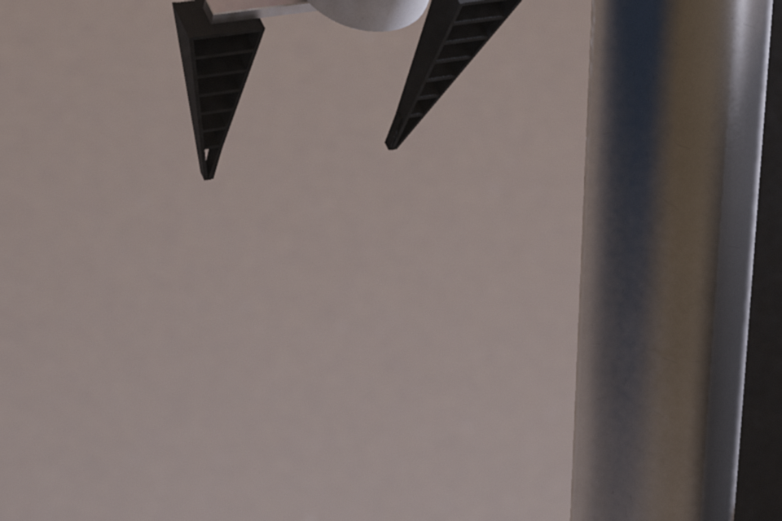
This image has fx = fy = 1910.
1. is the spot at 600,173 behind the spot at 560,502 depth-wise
No
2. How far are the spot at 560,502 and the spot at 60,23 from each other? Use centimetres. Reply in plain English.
Approximately 212 centimeters.
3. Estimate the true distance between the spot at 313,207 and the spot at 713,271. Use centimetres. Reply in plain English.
About 314 centimeters.
